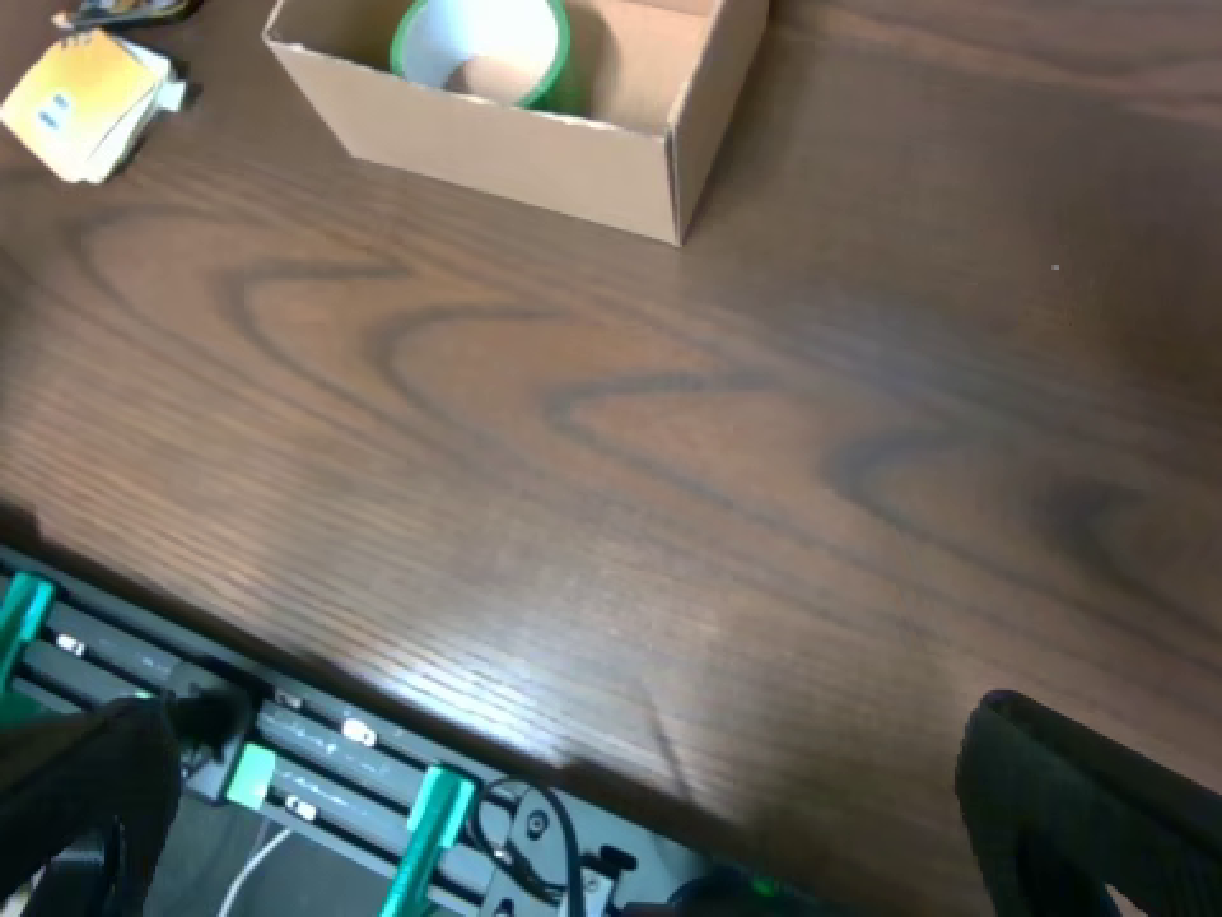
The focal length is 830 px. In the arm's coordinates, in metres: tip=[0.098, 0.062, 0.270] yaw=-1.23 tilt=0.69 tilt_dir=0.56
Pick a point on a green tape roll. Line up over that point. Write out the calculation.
Green tape roll: pixel (482, 49)
Spot straight below the gripper: (673, 686)
Offset right in the picture ≈ -0.096 m
Offset up in the picture ≈ 0.334 m
Picture right, in the arm's axes = (cos(yaw), sin(yaw)) = (cos(-1.23), sin(-1.23)) = (0.334, -0.942)
Picture up, in the arm's axes = (-sin(yaw), cos(yaw)) = (0.942, 0.334)
Move = offset right · picture right + offset up · picture up = -0.096 · (0.334, -0.942) + 0.334 · (0.942, 0.334) = (0.283, 0.202) m
Goal = tip + move = (0.098, 0.062) + (0.283, 0.202) = (0.381, 0.264) m
Length of the move = √(0.283² + 0.202²) = 0.348 m
Lined up already (within 0.02 m)? 0.348 ≥ 0.02, so no
